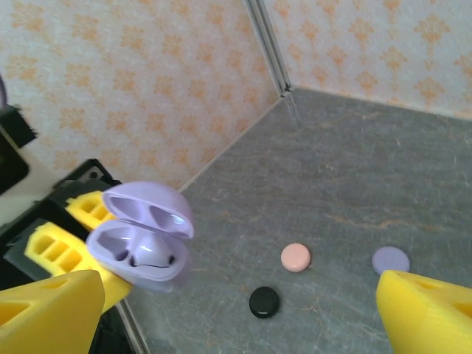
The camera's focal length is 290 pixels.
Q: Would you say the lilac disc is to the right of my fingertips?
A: Yes
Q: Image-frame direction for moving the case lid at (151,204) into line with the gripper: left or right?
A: Right
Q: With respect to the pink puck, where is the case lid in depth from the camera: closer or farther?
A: Closer
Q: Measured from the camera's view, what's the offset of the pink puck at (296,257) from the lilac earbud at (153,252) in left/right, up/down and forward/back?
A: Right: 5.2 inches, down: 4.2 inches, forward: 14.2 inches
